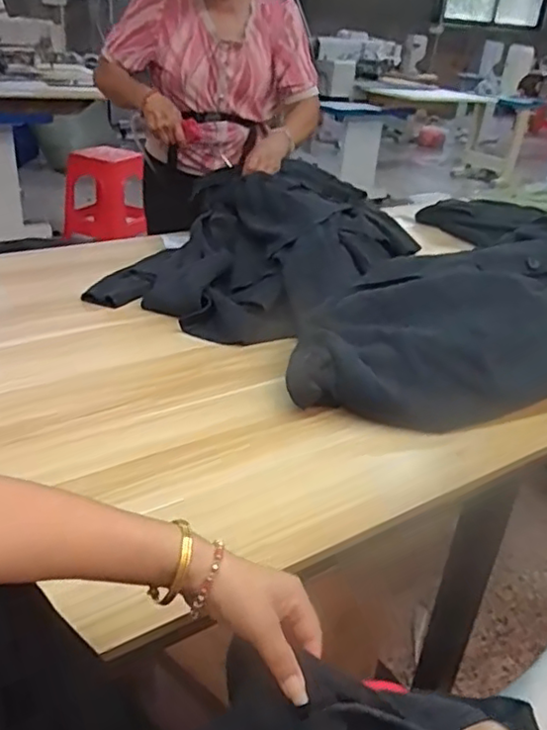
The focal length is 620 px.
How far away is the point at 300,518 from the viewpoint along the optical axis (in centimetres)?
67.4

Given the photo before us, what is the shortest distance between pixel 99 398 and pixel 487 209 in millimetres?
1290

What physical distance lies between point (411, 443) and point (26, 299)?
711 millimetres

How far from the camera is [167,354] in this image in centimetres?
96.0

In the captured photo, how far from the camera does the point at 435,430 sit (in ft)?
2.777

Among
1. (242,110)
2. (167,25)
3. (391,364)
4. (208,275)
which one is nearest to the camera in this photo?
(391,364)

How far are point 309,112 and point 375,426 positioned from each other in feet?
3.052

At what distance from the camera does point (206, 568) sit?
1.471 ft

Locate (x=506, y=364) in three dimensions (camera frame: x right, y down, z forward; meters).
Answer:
(0.341, -0.001, 0.913)

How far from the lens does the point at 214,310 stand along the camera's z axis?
3.394ft

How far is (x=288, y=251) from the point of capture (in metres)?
1.072

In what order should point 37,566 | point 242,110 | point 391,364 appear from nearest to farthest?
point 37,566, point 391,364, point 242,110

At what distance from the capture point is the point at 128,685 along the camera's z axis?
49.0 centimetres

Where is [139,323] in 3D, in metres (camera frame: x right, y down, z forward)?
(-0.227, -0.070, 1.048)

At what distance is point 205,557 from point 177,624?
14.5 cm

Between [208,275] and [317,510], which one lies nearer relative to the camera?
[317,510]

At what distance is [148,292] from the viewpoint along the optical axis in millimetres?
1101

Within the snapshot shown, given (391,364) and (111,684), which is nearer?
(111,684)

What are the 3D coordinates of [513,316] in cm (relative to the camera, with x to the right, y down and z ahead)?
(36.7, -7.5, 95.4)

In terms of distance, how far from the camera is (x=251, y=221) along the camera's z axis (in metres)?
1.120

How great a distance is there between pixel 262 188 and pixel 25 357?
1.855 ft

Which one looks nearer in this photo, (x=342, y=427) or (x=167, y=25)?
(x=342, y=427)

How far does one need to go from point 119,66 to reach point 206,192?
37.4 centimetres
